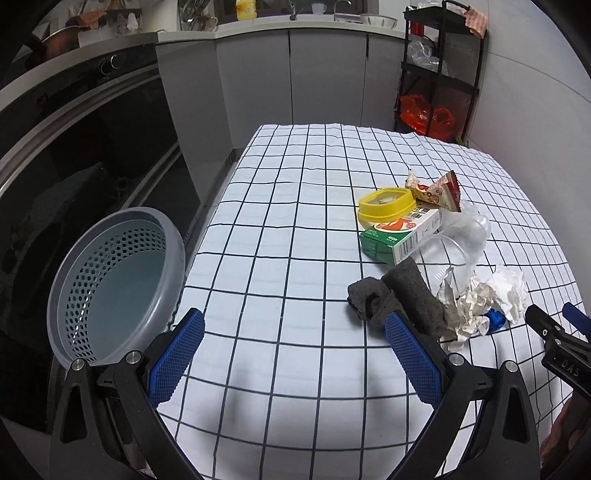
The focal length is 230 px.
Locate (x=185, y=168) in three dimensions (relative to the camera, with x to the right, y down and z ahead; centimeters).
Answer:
(-39.9, -28.3, 71.0)

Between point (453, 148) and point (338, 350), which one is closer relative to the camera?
point (338, 350)

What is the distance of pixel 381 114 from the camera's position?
0.953m

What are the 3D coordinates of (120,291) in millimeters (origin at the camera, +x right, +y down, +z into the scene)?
(-342, 86, 338)

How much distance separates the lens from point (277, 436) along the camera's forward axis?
13.3 centimetres

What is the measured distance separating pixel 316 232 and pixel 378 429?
0.222 meters

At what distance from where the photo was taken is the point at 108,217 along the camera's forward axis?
0.279 m

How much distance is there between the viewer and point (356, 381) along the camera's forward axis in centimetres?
16.2

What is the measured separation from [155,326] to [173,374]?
0.476 ft

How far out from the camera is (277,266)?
240 millimetres

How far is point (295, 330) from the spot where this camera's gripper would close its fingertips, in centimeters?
7.6

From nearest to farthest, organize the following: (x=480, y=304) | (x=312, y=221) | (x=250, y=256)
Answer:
(x=480, y=304) → (x=250, y=256) → (x=312, y=221)

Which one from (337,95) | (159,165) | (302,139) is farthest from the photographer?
(337,95)

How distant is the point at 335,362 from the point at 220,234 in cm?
19.9

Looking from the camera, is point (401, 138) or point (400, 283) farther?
point (401, 138)

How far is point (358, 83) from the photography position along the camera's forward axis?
844 mm

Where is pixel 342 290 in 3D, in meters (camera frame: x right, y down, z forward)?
(0.046, 0.043, 0.219)

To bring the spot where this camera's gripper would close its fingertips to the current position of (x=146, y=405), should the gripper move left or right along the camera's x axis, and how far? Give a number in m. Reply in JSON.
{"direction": "left", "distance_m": 0.042}

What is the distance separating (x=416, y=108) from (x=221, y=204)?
0.869 m

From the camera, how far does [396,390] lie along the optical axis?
152mm

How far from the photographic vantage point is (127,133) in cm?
39.0

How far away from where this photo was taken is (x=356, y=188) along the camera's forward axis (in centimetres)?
32.5

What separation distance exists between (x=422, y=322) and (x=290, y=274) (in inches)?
5.39

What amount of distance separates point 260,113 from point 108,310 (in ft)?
3.560

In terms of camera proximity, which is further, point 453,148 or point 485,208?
point 453,148

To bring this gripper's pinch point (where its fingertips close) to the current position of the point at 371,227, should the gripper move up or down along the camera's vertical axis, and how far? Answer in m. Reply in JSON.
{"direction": "up", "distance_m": 0.057}

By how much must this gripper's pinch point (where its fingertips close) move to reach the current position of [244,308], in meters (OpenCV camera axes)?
(-0.050, 0.024, 0.080)
